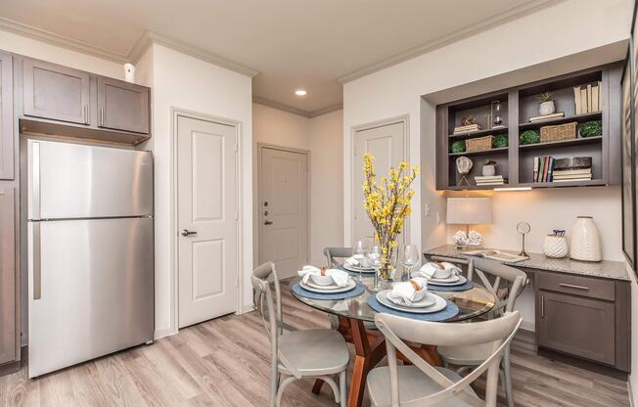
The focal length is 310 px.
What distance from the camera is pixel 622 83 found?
7.50ft

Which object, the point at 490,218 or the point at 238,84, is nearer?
the point at 490,218

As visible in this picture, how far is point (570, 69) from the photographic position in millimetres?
2525

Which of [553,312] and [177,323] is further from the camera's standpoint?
[177,323]

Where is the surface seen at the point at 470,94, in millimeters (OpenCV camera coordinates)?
(1515, -1093, 3080)

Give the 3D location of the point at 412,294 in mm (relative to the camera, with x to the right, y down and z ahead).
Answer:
(428, 419, 1406)

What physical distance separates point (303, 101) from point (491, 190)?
289 centimetres

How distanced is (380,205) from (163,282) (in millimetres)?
2293

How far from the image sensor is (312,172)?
5309 millimetres

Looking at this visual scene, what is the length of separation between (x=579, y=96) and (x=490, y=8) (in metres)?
1.05

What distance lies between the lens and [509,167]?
2.89 metres

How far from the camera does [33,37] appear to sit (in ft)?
9.11

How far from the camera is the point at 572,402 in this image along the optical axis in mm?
1936

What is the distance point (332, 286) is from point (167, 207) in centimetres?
202

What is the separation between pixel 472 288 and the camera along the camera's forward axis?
178cm

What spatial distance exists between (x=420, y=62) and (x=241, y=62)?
1.93 m

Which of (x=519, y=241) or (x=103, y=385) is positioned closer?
(x=103, y=385)

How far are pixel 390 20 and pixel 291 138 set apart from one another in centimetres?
266

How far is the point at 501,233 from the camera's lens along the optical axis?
322 centimetres

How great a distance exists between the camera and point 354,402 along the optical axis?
1.64m

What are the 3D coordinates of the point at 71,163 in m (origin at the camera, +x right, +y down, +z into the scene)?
(-1.89, -0.30, 2.35)
